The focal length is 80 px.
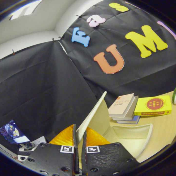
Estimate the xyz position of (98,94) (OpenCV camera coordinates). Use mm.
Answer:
(147, 108, 1099)

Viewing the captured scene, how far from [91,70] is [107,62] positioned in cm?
26.6

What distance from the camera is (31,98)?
0.749m

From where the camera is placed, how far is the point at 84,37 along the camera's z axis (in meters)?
0.817

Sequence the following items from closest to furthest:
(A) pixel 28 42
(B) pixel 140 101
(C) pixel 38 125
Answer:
(B) pixel 140 101 < (C) pixel 38 125 < (A) pixel 28 42

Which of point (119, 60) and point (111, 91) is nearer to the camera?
point (119, 60)

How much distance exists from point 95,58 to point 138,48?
53.3 centimetres

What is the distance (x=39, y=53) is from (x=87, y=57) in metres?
0.723

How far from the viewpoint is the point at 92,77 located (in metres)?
1.030

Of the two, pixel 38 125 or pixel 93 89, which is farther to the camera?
pixel 93 89

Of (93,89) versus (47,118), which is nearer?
(47,118)

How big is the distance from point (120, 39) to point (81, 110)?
106.2 cm

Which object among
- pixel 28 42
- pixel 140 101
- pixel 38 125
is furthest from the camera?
pixel 28 42

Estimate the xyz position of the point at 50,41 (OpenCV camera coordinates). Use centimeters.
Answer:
(-64.2, -94.0, 102.0)

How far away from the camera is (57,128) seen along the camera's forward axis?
2.678 ft

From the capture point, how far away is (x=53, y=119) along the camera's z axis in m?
0.833

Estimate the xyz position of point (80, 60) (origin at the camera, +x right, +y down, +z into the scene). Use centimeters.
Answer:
(-9.8, -43.4, 103.2)

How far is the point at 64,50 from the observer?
112.5cm

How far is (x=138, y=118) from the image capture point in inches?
16.20

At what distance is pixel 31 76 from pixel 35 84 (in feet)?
0.425

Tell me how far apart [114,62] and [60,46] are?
94.8cm

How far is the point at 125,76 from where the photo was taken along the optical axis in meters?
0.752

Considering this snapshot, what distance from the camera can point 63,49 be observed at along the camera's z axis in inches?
44.25
